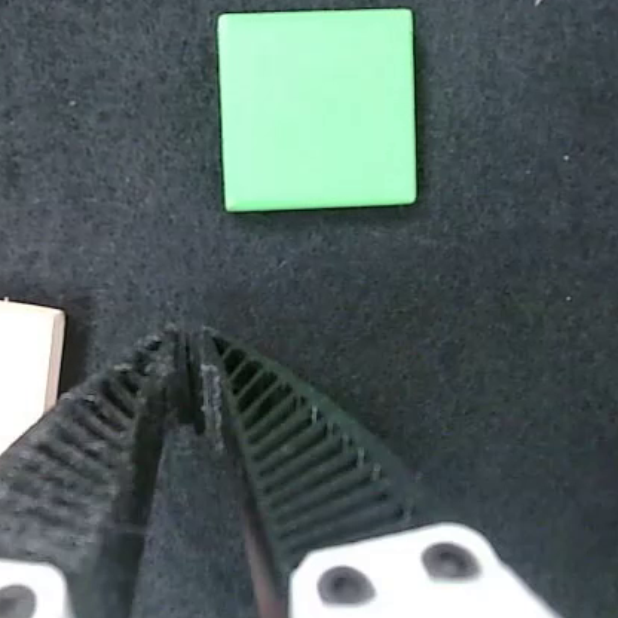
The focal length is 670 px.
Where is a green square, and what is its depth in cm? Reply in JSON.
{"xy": [317, 109], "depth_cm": 12.4}
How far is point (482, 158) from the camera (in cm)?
13.5
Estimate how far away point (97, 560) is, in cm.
8.0
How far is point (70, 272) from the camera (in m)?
0.135
